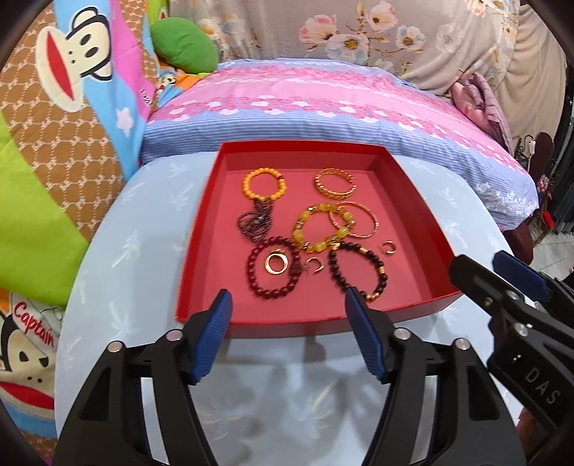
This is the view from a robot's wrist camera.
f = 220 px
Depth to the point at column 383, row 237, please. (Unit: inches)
About 9.4 inches from the camera.
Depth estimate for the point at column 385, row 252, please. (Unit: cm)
It's roughly 22.3 centimeters from the lens.
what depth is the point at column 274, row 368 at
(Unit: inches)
6.0 inches from the camera.
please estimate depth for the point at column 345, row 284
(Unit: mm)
195 millimeters or so.
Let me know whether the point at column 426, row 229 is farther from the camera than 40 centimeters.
no
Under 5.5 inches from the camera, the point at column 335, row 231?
no
